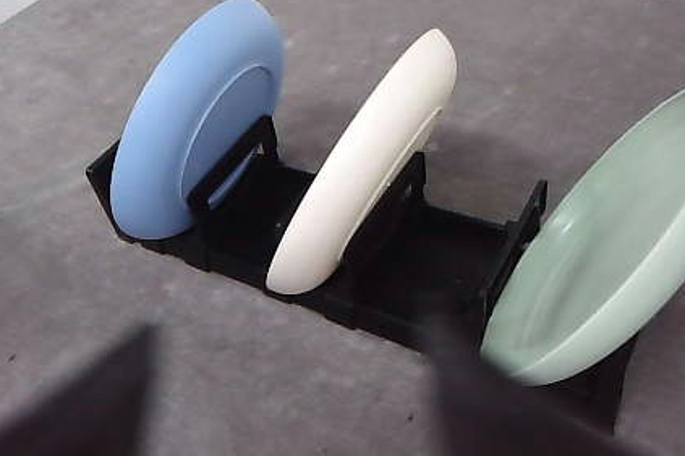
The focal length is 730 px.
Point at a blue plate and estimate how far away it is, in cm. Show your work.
Position in the image: (216, 81)
Endpoints: (119, 221), (268, 14)
Size in the image = √((268 - 119)² + (221 - 14)²) = 255 px
True size ≈ 18.1 cm
Distance from the camera = focal length · true size / size in the image = 730 · 18.1 / 255 = 51.8 cm
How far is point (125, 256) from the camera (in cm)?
60.3
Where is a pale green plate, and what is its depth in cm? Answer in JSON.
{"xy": [637, 223], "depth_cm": 43.2}
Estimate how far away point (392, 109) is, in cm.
39.2
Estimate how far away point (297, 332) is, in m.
0.511
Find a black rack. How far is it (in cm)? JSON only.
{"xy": [421, 261], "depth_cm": 52.9}
